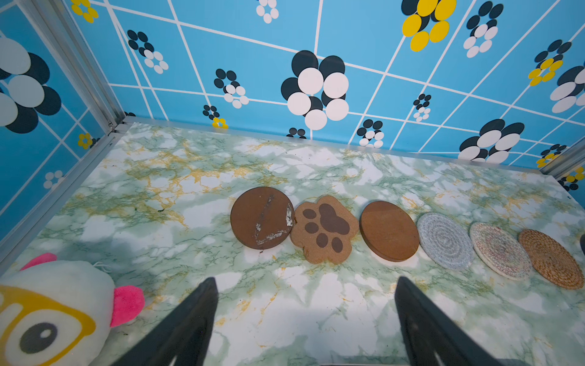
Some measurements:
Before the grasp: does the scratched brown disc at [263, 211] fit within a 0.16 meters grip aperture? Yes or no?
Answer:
Yes.
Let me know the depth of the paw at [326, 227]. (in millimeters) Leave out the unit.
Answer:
373
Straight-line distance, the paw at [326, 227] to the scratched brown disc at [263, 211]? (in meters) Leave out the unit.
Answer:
0.118
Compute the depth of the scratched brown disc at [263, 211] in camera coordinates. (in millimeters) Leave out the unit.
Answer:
371
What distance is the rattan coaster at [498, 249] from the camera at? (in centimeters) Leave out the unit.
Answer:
39.3
